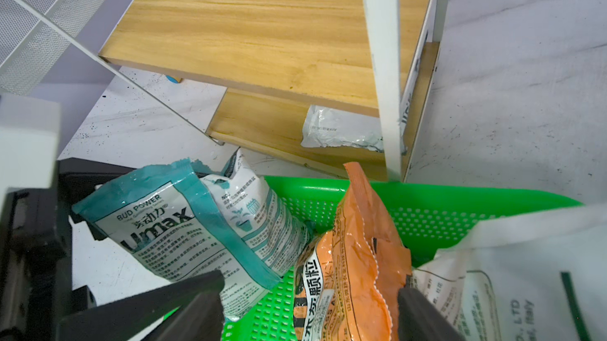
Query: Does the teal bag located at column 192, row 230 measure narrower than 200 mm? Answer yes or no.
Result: Yes.
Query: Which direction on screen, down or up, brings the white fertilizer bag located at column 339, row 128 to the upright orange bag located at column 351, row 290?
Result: Down.
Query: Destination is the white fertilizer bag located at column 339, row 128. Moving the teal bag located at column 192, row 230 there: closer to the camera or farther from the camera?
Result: Farther.
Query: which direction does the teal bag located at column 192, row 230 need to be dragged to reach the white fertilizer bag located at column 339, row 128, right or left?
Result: Right.
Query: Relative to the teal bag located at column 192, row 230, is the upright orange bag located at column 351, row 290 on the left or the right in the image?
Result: Right.
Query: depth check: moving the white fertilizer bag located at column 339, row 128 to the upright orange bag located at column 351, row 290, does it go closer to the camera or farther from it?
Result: Closer.
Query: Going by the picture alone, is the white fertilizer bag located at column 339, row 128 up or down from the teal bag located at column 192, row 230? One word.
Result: Up.
